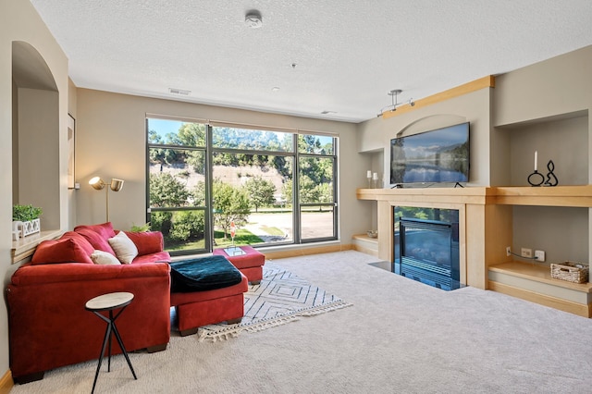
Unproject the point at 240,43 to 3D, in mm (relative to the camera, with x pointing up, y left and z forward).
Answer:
(1520, 543, 2982)

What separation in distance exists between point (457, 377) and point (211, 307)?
2.05 m

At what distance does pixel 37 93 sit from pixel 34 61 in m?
0.50

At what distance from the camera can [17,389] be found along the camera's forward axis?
1969mm

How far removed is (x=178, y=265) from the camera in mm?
3342

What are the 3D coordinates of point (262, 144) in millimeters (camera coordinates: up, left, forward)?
(982, 635, 5680)

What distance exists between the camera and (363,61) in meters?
3.41

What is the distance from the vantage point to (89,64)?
137 inches

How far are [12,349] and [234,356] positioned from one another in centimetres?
147

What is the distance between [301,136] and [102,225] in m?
3.73

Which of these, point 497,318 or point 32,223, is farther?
point 497,318

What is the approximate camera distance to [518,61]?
3451 mm

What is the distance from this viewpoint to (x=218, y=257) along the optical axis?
3658mm

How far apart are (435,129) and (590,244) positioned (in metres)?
2.44

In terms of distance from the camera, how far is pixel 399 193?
201 inches

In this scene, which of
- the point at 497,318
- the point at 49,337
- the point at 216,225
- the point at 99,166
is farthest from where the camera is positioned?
the point at 216,225

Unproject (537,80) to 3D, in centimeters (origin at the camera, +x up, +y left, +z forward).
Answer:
(135, -280, 350)

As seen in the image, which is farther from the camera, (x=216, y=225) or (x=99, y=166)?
(x=216, y=225)

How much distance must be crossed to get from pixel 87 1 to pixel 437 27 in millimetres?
2895

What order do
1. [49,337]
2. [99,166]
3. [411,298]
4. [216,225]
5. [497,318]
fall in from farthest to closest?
[216,225] → [99,166] → [411,298] → [497,318] → [49,337]

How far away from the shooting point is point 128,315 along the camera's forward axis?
7.54 feet

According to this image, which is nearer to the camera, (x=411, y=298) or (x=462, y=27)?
(x=462, y=27)

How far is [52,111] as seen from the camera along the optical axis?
9.89 ft
